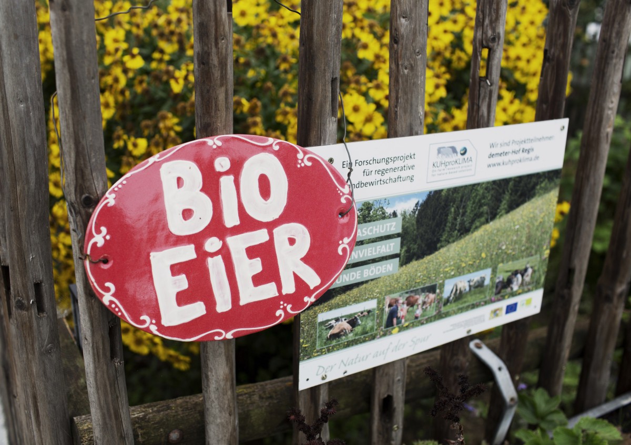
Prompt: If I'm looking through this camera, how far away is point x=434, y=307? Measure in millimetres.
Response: 1226 mm

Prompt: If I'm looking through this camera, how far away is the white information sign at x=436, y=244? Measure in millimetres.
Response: 1196 mm

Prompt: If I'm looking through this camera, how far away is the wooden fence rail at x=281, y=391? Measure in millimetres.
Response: 1210 mm

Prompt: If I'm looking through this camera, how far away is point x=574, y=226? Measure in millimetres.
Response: 1374 mm

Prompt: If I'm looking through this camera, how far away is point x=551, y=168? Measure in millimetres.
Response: 1286 mm

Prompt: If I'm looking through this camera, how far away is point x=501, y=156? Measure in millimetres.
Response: 1207 mm

